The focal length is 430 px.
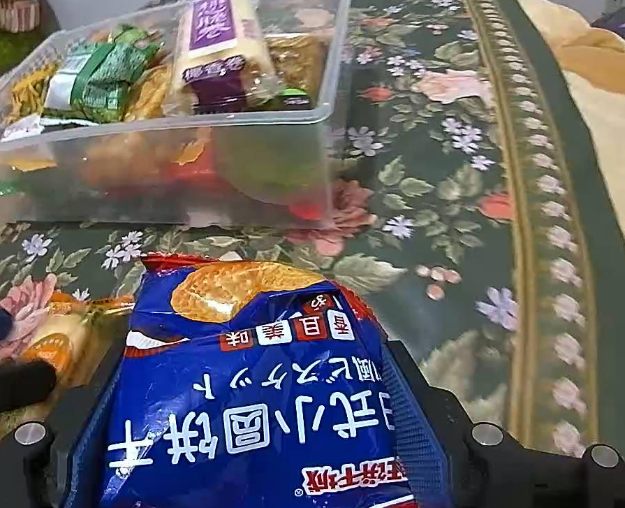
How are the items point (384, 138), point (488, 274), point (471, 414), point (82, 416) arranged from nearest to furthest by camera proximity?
point (82, 416), point (471, 414), point (488, 274), point (384, 138)

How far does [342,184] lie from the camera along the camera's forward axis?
0.225 meters

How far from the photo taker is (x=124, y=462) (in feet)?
0.243

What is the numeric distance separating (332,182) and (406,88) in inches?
4.98

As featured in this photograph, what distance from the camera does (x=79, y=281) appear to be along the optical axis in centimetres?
20.2

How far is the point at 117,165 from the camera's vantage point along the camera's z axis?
18.8 cm

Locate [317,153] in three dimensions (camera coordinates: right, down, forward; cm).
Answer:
(0.2, -4.0, 16.9)

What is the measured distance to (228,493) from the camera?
76 millimetres

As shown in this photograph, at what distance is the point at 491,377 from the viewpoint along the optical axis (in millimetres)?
150

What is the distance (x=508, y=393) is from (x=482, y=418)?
14 millimetres

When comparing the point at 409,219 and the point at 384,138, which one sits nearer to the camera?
the point at 409,219

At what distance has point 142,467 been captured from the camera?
74 mm

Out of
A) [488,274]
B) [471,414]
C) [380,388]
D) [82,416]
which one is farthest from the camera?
[488,274]

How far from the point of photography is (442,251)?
0.187 metres

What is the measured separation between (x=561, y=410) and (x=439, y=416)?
0.088 metres

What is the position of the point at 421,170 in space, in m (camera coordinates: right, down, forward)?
(0.059, -0.044, 0.224)

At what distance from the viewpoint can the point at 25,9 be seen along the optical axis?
1.126m

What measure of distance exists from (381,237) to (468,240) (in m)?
0.041

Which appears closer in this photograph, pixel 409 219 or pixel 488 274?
pixel 488 274

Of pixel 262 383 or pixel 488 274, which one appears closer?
pixel 262 383

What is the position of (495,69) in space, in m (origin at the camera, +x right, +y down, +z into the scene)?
(0.139, -0.133, 0.277)

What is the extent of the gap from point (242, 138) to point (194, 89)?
29mm
